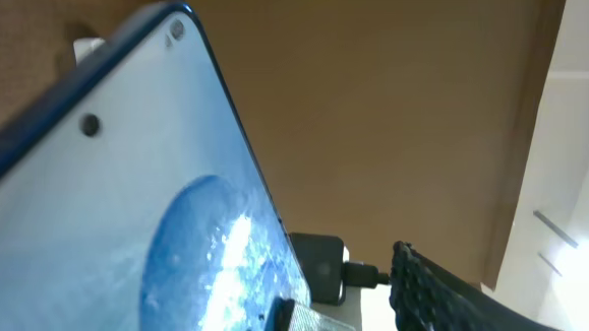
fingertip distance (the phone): 46 mm.
